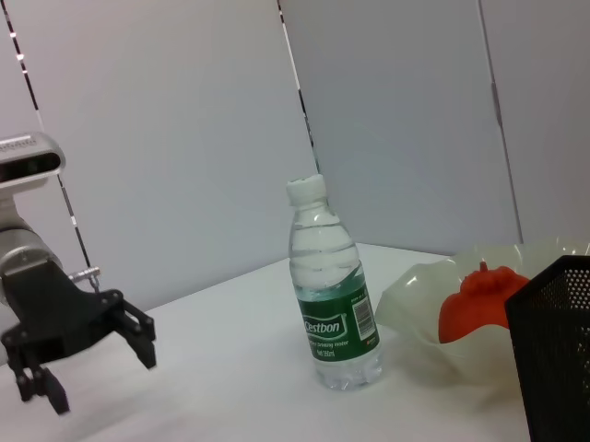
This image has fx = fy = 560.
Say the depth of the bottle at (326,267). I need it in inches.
17.4 inches.
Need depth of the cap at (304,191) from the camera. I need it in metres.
0.438 metres.
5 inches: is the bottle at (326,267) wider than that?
No.
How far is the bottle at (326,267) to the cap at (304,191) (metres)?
0.063 metres.
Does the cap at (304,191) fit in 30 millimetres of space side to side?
Yes.
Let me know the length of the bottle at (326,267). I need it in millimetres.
179 millimetres.
